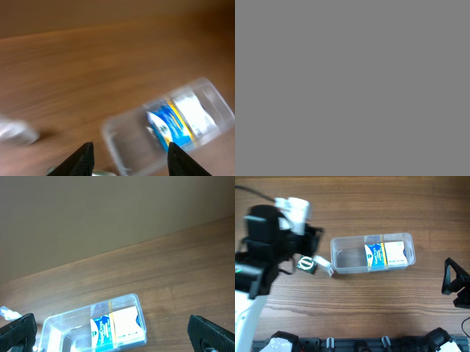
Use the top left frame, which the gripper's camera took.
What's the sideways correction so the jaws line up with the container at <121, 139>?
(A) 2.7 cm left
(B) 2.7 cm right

A

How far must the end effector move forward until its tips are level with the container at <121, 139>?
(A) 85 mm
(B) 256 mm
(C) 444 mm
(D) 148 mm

B

